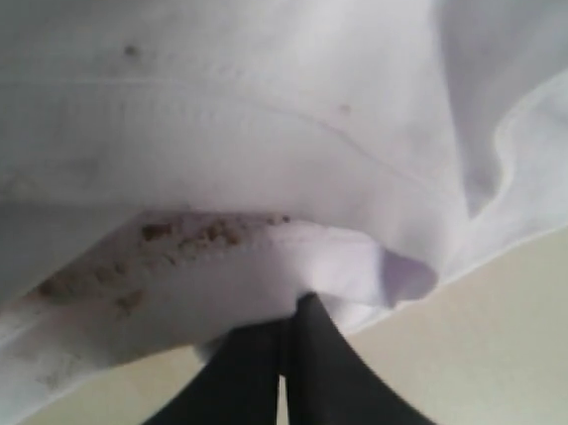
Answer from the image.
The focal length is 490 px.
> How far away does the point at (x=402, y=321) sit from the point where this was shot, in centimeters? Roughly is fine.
14 cm
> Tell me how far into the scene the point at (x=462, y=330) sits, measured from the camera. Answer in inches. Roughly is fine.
6 in
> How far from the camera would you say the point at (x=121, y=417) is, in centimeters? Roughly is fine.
14 cm
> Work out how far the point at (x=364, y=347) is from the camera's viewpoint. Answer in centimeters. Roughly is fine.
14 cm
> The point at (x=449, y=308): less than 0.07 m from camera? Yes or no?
No
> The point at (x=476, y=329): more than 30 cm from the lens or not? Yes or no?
No
